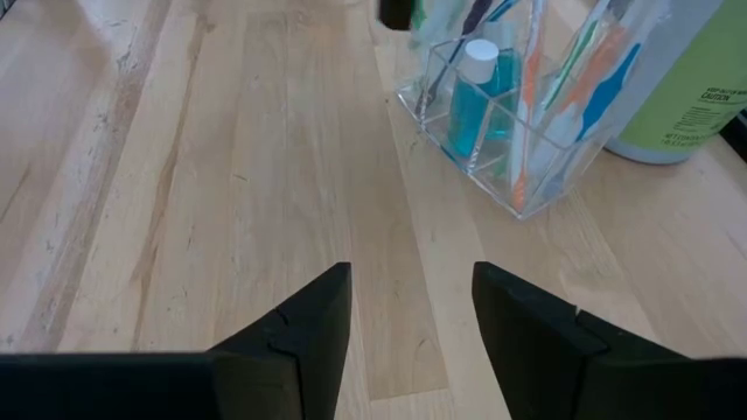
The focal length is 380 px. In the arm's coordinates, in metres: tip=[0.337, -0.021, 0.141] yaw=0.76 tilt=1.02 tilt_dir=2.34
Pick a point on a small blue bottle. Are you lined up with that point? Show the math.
Small blue bottle: pixel (479, 63)
Spot straight below the gripper: (397, 391)
Gap right in the picture ≈ 0.058 m
Gap up in the picture ≈ 0.183 m
Picture right, in the arm's axes = (cos(yaw), sin(yaw)) = (cos(0.76), sin(0.76)) = (0.725, 0.689)
Picture up, in the arm's axes = (-sin(yaw), cos(yaw)) = (-0.689, 0.725)
Move = gap right · picture right + gap up · picture up = 0.058 · (0.725, 0.689) + 0.183 · (-0.689, 0.725) = (-0.084, 0.173) m
New position = tip + move = (0.337, -0.021) + (-0.084, 0.173) = (0.253, 0.152) m
Length of the move = √((-0.084)² + 0.173²) = 0.192 m
Lined up (within 0.02 m)? 0.192 ≥ 0.02, so no
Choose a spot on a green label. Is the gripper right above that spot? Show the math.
Green label: pixel (696, 99)
Spot straight below the gripper: (397, 391)
Gap right in the picture ≈ 0.215 m
Gap up in the picture ≈ 0.174 m
Picture right, in the arm's axes = (cos(yaw), sin(yaw)) = (cos(0.76), sin(0.76)) = (0.725, 0.689)
Picture up, in the arm's axes = (-sin(yaw), cos(yaw)) = (-0.689, 0.725)
Move = gap right · picture right + gap up · picture up = 0.215 · (0.725, 0.689) + 0.174 · (-0.689, 0.725) = (0.036, 0.274) m
New position = tip + move = (0.337, -0.021) + (0.036, 0.274) = (0.373, 0.253) m
Length of the move = √(0.036² + 0.274²) = 0.276 m
Lined up (within 0.02 m)? 0.276 ≥ 0.02, so no
